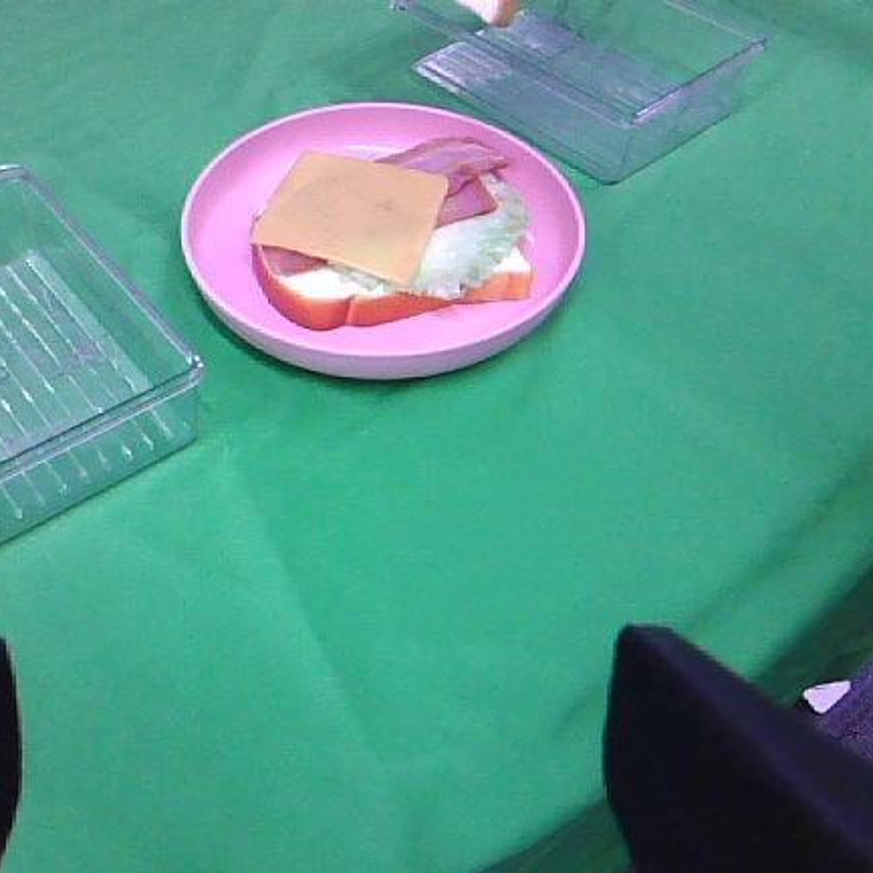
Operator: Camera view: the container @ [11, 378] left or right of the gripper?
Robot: left
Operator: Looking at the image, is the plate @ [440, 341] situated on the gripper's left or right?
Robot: right
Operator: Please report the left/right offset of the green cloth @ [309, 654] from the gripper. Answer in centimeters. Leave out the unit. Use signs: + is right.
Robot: 0.4
